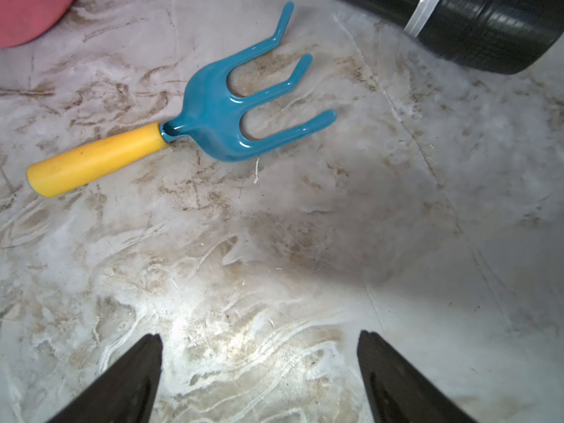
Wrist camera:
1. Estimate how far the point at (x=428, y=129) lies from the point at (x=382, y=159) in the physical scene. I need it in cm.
3.5 centimeters
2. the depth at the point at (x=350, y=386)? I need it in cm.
It's about 16.6 centimeters away.
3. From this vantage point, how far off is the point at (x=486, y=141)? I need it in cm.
16.9 centimeters, roughly.
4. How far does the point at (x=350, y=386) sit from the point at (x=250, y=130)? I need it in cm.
~18.1 centimeters
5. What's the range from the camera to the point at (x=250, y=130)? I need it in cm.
17.4 centimeters.
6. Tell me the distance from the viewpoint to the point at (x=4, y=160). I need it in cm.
17.8 centimeters.
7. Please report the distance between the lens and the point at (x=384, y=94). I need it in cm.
17.1 centimeters from the camera.
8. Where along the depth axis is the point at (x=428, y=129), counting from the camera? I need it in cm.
17.0 centimeters from the camera.
